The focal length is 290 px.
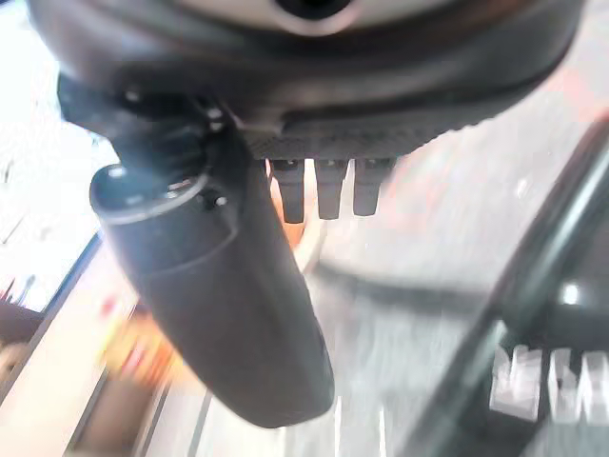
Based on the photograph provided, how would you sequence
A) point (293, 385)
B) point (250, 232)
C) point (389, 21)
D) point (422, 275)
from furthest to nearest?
1. point (422, 275)
2. point (293, 385)
3. point (250, 232)
4. point (389, 21)

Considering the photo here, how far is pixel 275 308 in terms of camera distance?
0.242 ft

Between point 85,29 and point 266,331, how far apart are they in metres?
0.07

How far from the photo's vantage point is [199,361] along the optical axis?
0.254 ft

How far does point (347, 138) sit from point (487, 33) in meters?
0.03

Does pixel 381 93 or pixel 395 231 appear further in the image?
pixel 395 231

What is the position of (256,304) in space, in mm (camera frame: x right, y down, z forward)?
(-12, 17, 70)

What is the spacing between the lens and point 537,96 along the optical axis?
0.753ft

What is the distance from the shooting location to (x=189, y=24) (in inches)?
1.62

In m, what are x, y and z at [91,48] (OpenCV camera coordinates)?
(-0.033, -0.029, 0.044)

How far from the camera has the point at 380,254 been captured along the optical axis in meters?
0.33

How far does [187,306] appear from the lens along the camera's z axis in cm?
6.6

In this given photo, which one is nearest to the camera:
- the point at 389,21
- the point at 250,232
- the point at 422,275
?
the point at 389,21

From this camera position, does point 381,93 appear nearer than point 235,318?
Yes

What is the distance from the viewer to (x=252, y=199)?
6.2 centimetres

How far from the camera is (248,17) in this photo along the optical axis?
41 mm

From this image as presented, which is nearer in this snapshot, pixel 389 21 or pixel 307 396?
pixel 389 21

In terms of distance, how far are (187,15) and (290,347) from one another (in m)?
0.08

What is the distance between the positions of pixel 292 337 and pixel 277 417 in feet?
0.12

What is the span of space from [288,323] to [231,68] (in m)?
0.06

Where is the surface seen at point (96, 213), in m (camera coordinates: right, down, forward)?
(-0.042, -0.004, 0.057)

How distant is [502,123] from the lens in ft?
0.81

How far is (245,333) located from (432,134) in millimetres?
65
